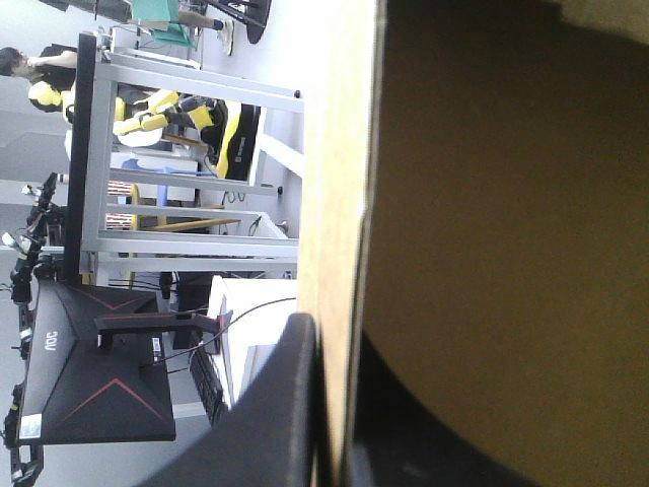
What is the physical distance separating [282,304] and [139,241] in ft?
1.361

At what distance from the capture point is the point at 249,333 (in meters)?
1.130

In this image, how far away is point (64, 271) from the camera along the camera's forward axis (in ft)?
4.170

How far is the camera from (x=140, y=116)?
2.290 metres

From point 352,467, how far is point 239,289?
121.1 centimetres

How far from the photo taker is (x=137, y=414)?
1.018m

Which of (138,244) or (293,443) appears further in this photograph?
(138,244)

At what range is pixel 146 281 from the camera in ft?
5.224

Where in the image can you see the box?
[486, 202]

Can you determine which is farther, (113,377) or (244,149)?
(244,149)

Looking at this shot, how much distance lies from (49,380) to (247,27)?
223.6 centimetres

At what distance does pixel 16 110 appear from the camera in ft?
11.025

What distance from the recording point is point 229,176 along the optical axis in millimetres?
2365

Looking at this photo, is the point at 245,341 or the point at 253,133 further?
the point at 253,133

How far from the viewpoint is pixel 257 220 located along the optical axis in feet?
6.804

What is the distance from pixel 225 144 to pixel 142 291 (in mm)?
1113

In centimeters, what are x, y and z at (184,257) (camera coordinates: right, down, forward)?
(-38.2, 11.1, 140.9)

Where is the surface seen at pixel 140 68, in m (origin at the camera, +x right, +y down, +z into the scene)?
(-0.473, -0.394, 1.331)
